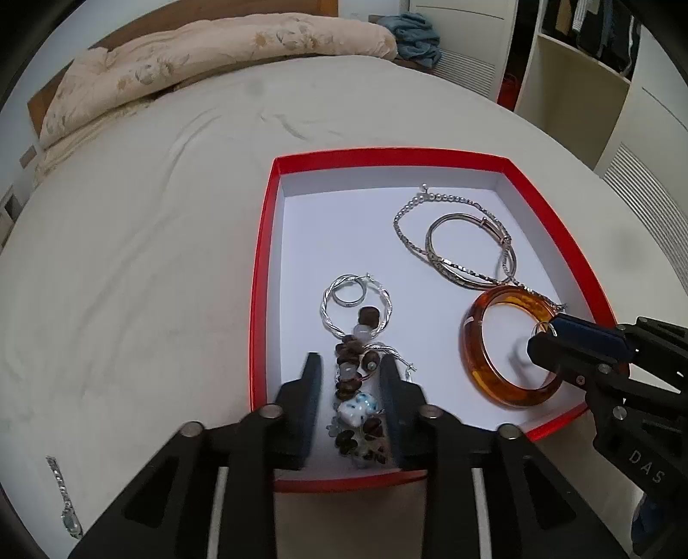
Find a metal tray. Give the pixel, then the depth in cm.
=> There isn't a metal tray in this view.
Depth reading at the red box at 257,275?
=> I'd estimate 12.1 cm.
